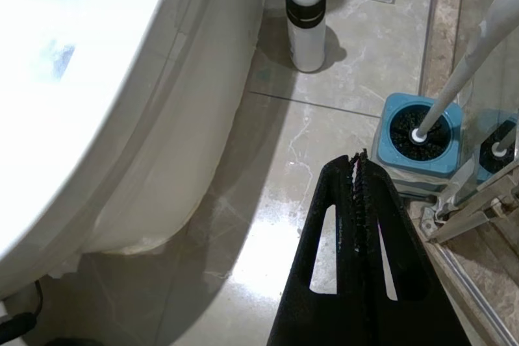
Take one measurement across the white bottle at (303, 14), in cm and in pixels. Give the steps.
Actual size ≈ 5.5 cm
Edge pixels: (287, 14), (325, 14)
Size in the image = 325 − 287 = 38 px
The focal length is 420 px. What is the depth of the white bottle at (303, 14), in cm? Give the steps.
Depth = focal length × actual size ÷ size in the image = 420 × 5.5 ÷ 38 = 60.8 cm
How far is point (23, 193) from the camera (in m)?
0.277
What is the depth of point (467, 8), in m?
0.710
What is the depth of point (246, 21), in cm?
69.9
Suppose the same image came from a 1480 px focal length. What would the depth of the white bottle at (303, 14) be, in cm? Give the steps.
Depth = focal length × actual size ÷ size in the image = 1480 × 5.5 ÷ 38 = 214.2 cm
